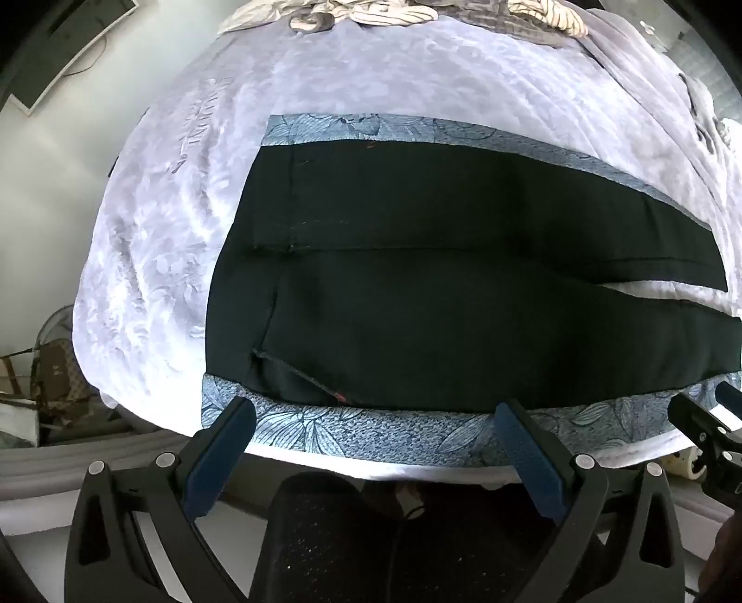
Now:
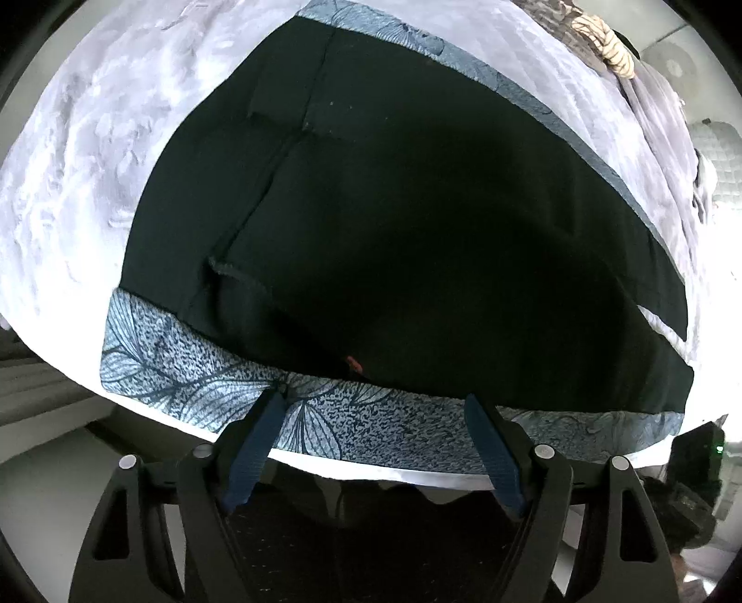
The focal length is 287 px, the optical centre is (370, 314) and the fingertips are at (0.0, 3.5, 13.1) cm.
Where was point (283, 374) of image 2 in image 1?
[300, 406]
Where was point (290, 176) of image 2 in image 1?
[286, 289]
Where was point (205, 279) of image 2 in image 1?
[253, 361]
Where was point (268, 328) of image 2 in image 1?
[292, 383]
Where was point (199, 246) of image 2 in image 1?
[245, 343]
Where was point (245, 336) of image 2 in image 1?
[280, 389]
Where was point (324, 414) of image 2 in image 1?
[327, 428]
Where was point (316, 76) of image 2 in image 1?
[290, 201]
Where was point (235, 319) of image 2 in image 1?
[274, 381]
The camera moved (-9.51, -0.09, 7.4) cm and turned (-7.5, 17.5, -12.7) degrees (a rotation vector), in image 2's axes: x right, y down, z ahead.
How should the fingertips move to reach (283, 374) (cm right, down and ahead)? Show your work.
In image 1: (300, 406)
Lens distortion: small
Corrected for the turn = (300, 406) rotated by (7.5, -17.5, 12.7) degrees = (183, 346)
Disparity in x = 183 - 283 = -100 px
Pixels from centre = 183 - 370 = -187 px
Depth = (focal length * move right - pixels from centre * move ahead) / disparity = (287 * (-9.51) - (-187) * 7.4) / (-100) = (-2729.37 - (-1383.8)) / (-100) = -1345.57 / (-100) = 13.5 cm
Right of the camera ≈ -4.3 cm
Down from the camera ≈ 2.9 cm
Offset = (right, down, depth) - fingertips = (-4.3, 2.9, 13.5) - (0.0, 3.5, 13.1) = (-4.3, -0.6, 0.4) cm
Would the fingertips close on that exact spot? maybe
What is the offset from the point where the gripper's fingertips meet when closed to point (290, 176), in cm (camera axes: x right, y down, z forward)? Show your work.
In image 1: (286, 289)
Lens distortion: significant, but it mostly cancels in the depth
Corrected for the turn = (286, 289) rotated by (7.5, -17.5, 12.7) degrees = (189, 211)
Disparity in x = 189 - 290 = -101 px
Pixels from centre = 189 - 370 = -181 px
Depth = (focal length * move right - pixels from centre * move ahead) / disparity = (287 * (-9.51) - (-181) * 7.4) / (-101) = (-2729.37 - (-1339.4)) / (-101) = -1389.97 / (-101) = 13.8 cm
Right of the camera ≈ -4.4 cm
Down from the camera ≈ -7.5 cm
Offset = (right, down, depth) - fingertips = (-4.4, -7.5, 13.8) - (0.0, 3.5, 13.1) = (-4.4, -11.0, 0.7) cm
Would the fingertips close on that exact spot? no
